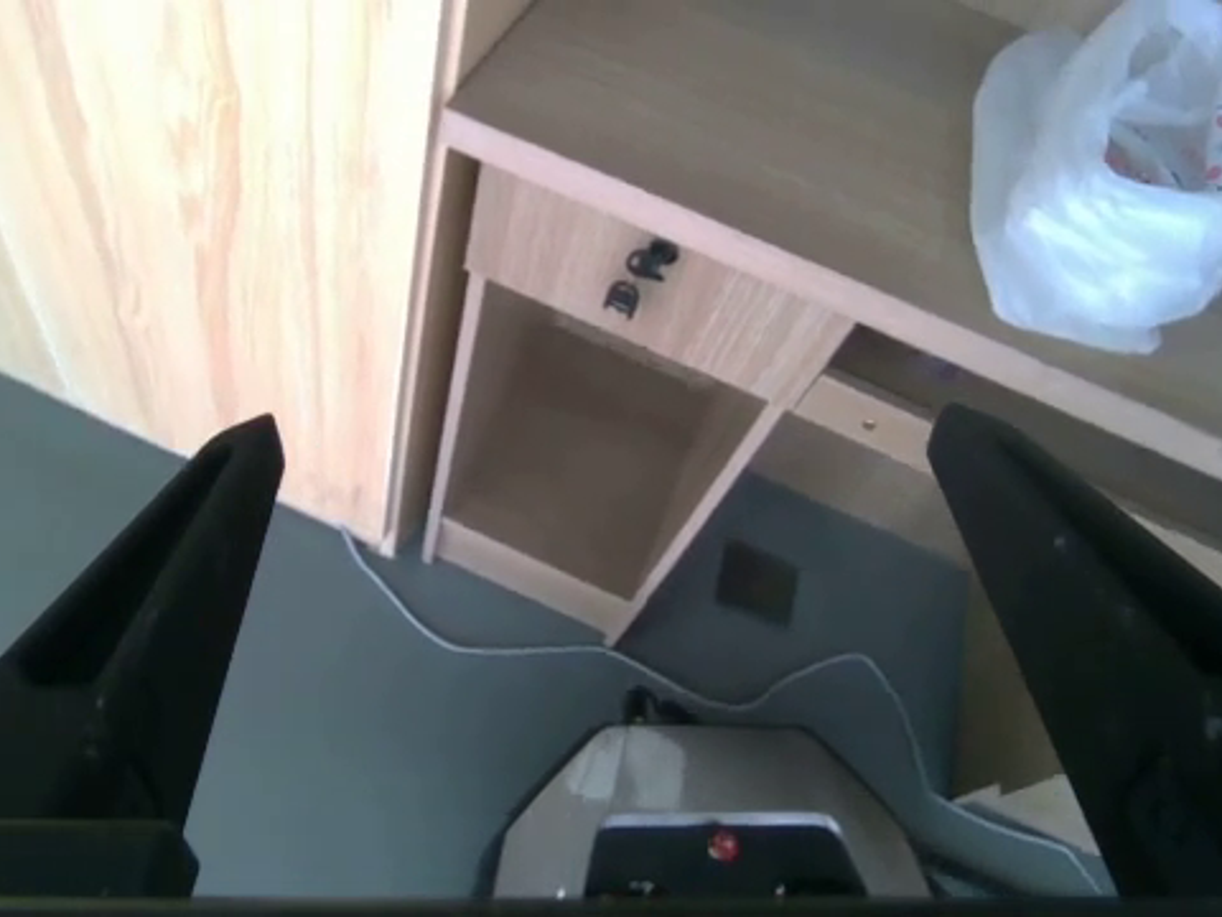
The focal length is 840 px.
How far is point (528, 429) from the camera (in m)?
1.043
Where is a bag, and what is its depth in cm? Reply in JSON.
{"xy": [1139, 187], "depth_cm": 43.9}
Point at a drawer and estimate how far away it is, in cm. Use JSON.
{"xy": [719, 322], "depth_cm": 59.2}
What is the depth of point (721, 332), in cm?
59.8
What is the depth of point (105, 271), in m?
0.773
